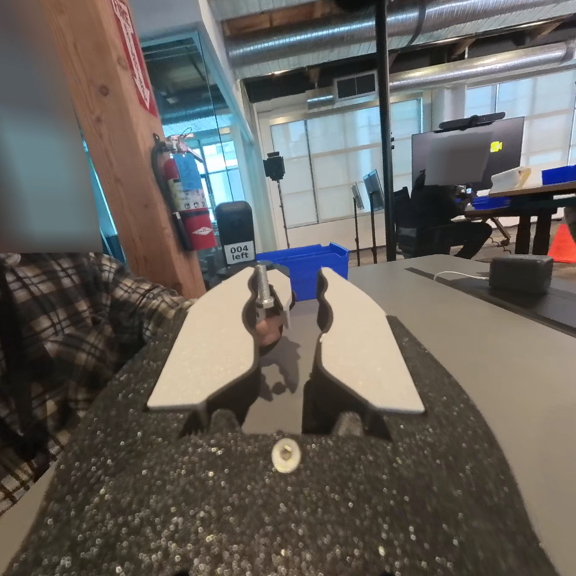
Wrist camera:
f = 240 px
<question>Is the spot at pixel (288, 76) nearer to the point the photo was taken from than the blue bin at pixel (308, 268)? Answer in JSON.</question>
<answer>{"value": false}</answer>
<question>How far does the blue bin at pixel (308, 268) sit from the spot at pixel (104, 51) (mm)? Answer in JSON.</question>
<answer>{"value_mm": 820}</answer>
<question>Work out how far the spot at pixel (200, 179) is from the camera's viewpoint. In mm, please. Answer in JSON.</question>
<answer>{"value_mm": 802}</answer>
